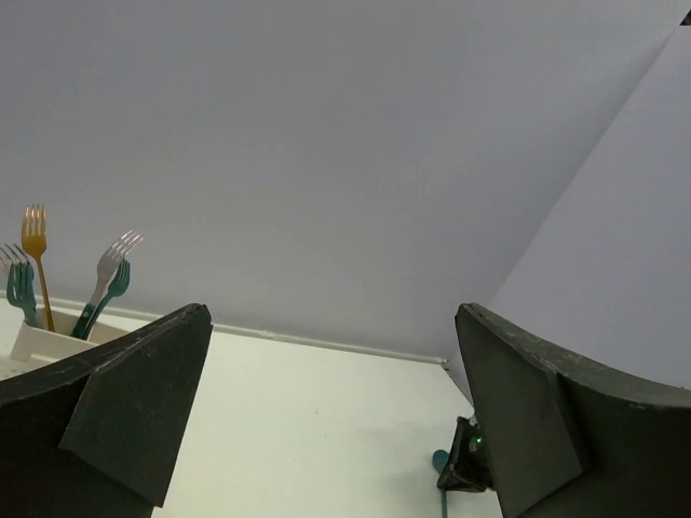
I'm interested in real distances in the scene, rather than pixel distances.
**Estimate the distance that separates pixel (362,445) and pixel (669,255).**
about 0.671 m

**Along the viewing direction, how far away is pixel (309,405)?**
about 0.749 m

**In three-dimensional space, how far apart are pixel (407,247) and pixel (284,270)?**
about 0.272 m

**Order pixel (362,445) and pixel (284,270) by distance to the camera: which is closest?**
pixel (362,445)

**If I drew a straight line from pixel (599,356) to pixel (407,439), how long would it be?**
about 0.433 m

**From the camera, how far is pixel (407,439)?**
about 0.792 m

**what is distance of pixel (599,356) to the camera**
about 0.859 m

